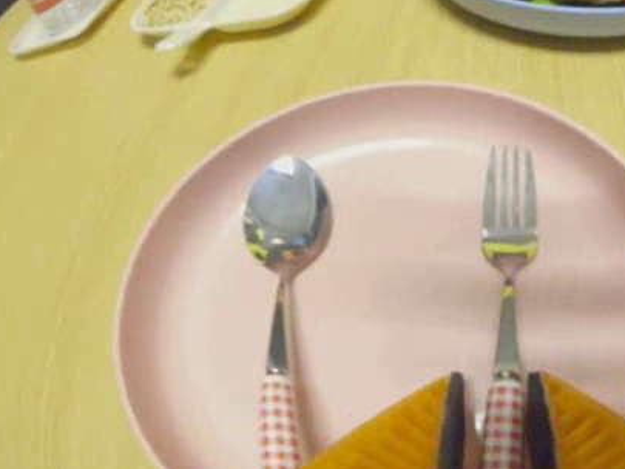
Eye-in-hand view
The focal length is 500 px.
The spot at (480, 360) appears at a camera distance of 156mm.
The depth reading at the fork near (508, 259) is 168mm.
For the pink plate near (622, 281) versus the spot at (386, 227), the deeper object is the spot at (386, 227).
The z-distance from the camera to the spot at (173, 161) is 264mm.
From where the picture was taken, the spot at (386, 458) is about 104mm away.
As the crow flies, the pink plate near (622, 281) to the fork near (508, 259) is 42mm.
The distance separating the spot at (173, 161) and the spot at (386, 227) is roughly 134mm.
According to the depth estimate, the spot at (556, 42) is 232mm from the camera.
